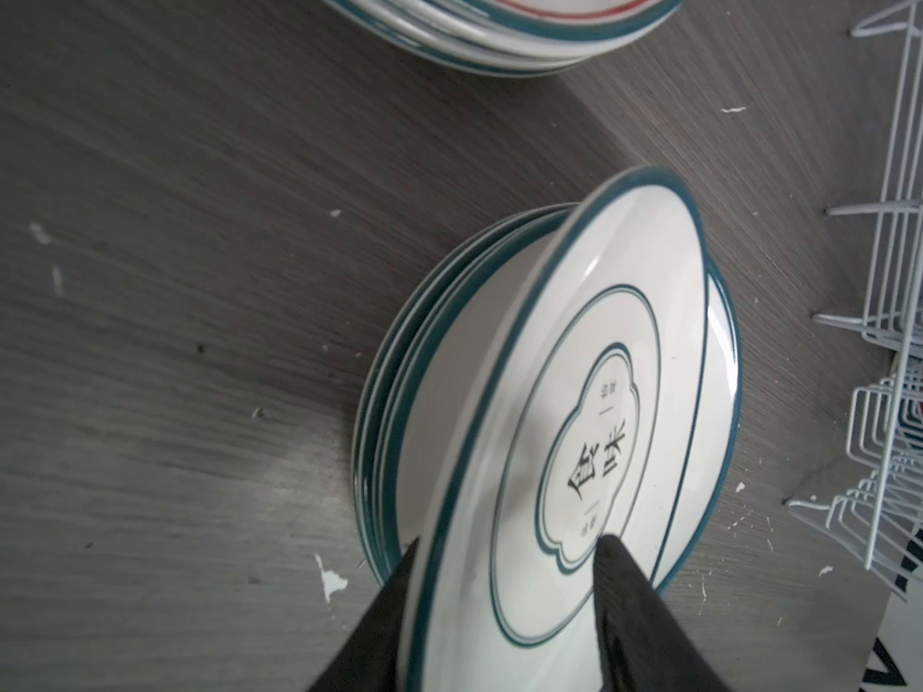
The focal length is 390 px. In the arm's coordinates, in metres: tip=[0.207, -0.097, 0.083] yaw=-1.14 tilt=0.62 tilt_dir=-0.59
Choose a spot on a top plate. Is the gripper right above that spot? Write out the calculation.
Top plate: pixel (582, 426)
Where the gripper would land: (416, 449)
Error right in the image ≈ 0.036 m
Error up in the image ≈ 0.020 m
Image right, in the arm's axes = (cos(yaw), sin(yaw)) = (cos(-1.14), sin(-1.14)) = (0.418, -0.909)
Image up, in the arm's axes = (-sin(yaw), cos(yaw)) = (0.909, 0.418)
Move = error right × image right + error up × image up = 0.036 × (0.418, -0.909) + 0.020 × (0.909, 0.418) = (0.033, -0.024) m
New position = tip + move = (0.207, -0.097) + (0.033, -0.024) = (0.240, -0.121) m
Distance to move = √(0.033² + (-0.024)²) = 0.041 m
Lined up (within 0.02 m)? 0.041 ≥ 0.02, so no
